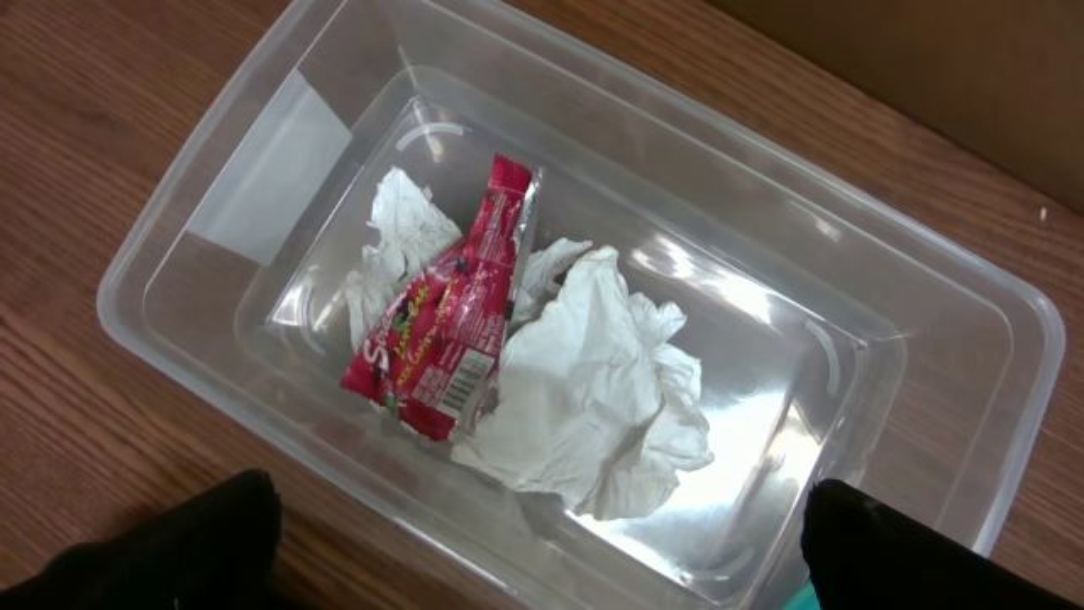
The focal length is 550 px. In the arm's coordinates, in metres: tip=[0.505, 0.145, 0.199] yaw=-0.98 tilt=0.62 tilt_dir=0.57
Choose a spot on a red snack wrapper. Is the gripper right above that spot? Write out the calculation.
Red snack wrapper: pixel (427, 358)
Where the gripper would land: (536, 436)
Gap right in the picture ~ -0.053 m
Gap up in the picture ~ 0.036 m
Picture right, in the arm's axes = (cos(yaw), sin(yaw)) = (cos(-0.98), sin(-0.98)) = (0.557, -0.830)
Picture up, in the arm's axes = (-sin(yaw), cos(yaw)) = (0.830, 0.557)
Move = gap right * picture right + gap up * picture up = -0.053 * (0.557, -0.830) + 0.036 * (0.830, 0.557) = (0.000, 0.064) m
Goal = tip + move = (0.505, 0.145) + (0.000, 0.064) = (0.505, 0.209) m
Distance to move = sqrt(0.000**2 + 0.064**2) = 0.064 m
Lined up (within 0.02 m)? 0.064 >= 0.02, so no
